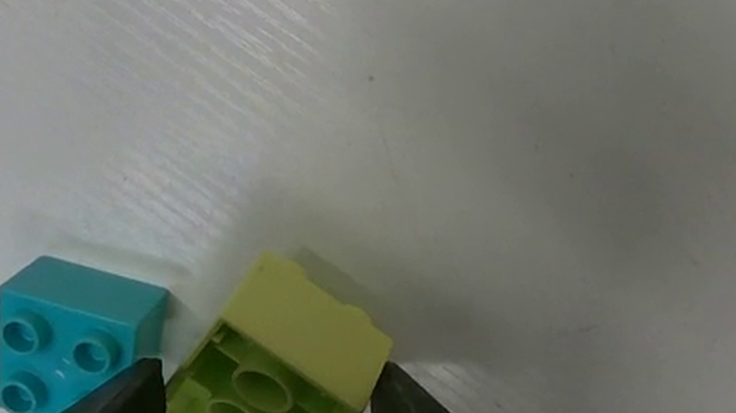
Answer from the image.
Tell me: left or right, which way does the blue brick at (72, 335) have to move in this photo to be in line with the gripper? Right.
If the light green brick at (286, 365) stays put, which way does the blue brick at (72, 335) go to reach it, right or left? Right.
